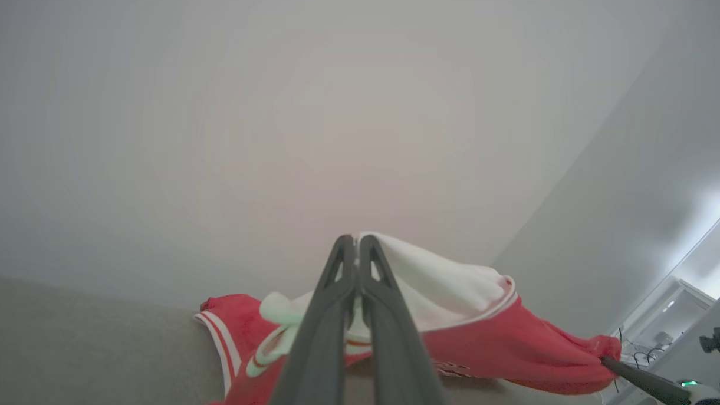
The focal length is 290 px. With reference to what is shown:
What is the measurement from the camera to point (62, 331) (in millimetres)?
195

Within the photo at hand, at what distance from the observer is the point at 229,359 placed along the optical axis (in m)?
0.242

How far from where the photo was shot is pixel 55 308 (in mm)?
206

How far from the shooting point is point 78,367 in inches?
7.10

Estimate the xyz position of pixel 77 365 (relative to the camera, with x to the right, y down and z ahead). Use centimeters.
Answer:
(-18.6, 10.8, 18.1)

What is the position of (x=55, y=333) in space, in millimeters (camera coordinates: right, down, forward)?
(-212, 92, 191)

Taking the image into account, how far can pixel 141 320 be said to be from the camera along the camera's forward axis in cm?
23.3

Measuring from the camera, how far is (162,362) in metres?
0.211

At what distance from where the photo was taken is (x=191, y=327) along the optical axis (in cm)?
25.1

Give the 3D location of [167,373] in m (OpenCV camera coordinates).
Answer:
(-0.140, 0.125, 0.206)

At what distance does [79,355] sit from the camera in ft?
0.613

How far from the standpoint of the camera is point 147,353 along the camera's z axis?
21.2cm
